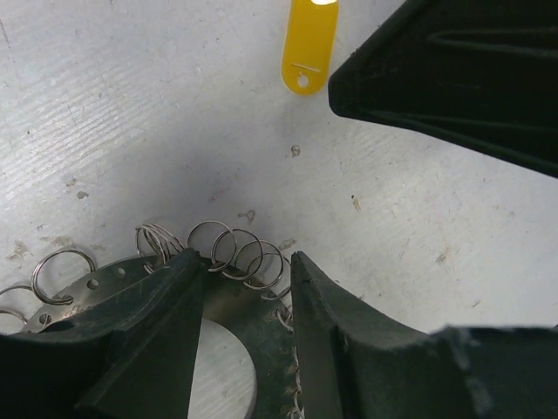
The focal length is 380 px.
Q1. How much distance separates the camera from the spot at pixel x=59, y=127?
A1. ~14 centimeters

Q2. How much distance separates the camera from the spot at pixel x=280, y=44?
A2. ~17 centimeters

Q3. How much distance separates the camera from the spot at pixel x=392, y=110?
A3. ~11 centimeters

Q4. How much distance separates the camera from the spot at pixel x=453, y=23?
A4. ~9 centimeters

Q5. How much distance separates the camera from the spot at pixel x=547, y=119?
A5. ~9 centimeters

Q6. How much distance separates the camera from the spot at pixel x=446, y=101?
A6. ~10 centimeters

